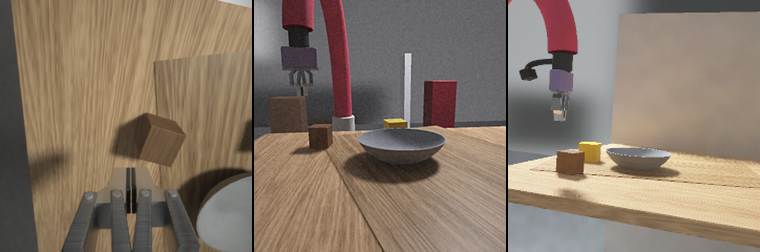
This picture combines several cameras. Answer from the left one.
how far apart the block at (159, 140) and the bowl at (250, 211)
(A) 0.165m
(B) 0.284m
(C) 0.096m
B

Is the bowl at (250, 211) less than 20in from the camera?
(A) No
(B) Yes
B

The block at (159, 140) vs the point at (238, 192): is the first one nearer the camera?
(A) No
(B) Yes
B

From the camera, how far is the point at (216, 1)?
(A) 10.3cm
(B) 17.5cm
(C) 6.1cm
B

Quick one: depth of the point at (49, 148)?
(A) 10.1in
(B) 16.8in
A

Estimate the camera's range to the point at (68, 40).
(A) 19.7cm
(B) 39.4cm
A

